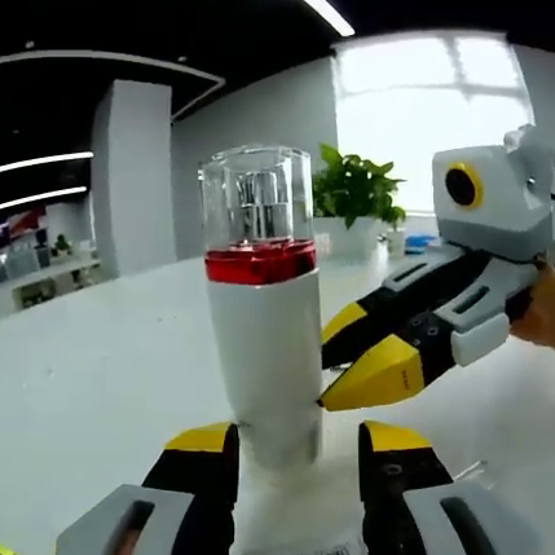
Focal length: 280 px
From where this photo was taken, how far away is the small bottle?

Approx. 9.2 centimetres.

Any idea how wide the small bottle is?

Approx. 4.5 centimetres.

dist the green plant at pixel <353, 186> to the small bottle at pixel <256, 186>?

Approx. 76.4 centimetres.

